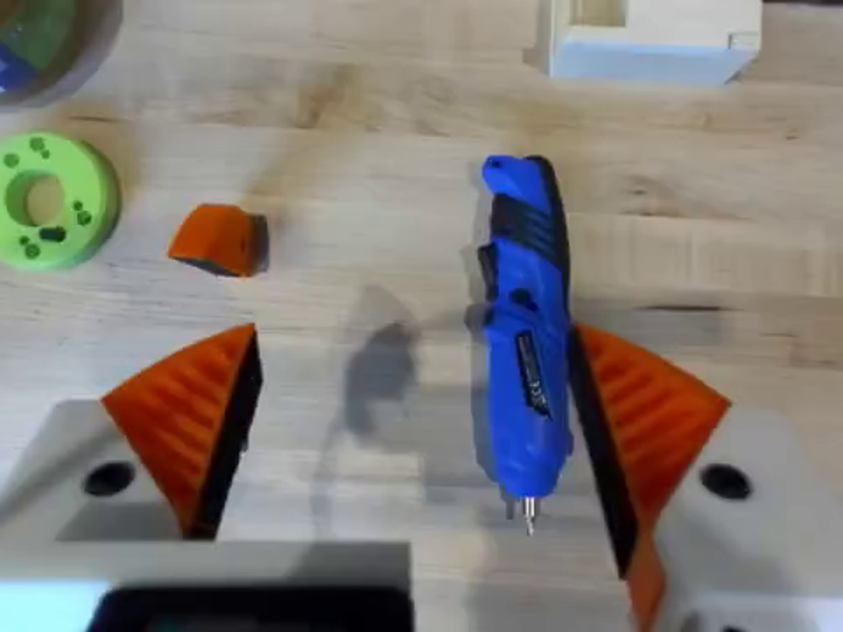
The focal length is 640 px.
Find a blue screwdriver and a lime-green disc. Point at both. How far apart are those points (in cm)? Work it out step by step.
Blue screwdriver: pixel (524, 257), depth ≈ 37.8 cm
Lime-green disc: pixel (55, 244), depth ≈ 40.3 cm
Gap across the image ≈ 29.0 cm
Depth gap = 40.3 - 37.8 = 2.5 cm
Distance = sqrt(gap across the image^2 + depth gap^2) = sqrt(29.0^2 + 2.5^2) = 29.1 cm
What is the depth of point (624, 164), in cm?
41.8
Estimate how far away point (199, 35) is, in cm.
43.0
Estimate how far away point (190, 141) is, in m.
0.426
